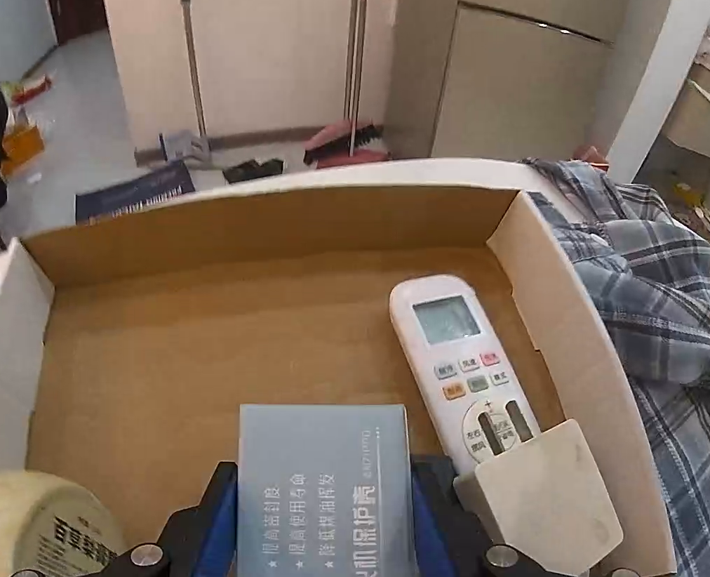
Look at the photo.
(1) In this picture, how far from the camera is the spot at pixel (x=212, y=267)? No need to be exact. Reply in plain English.
Solution: It's roughly 8 inches from the lens.
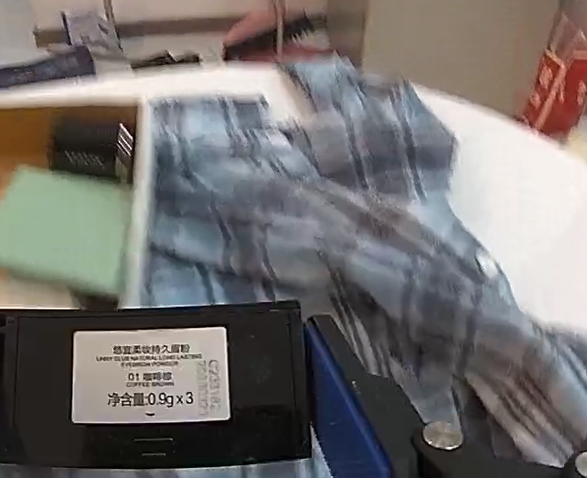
(2) In this picture, how far from the camera is the spot at pixel (x=455, y=346)? No need to be exact. Reply in plain English.
Solution: It's roughly 10 inches from the lens.
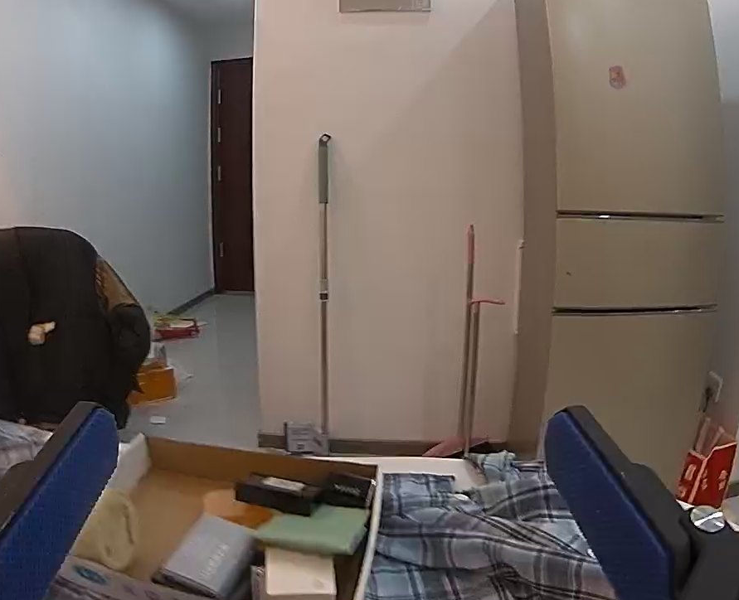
(3) In this picture, how far from the camera is the spot at pixel (x=625, y=273)? No need to be exact. Reply in plain English.
Solution: It's roughly 47 inches from the lens.
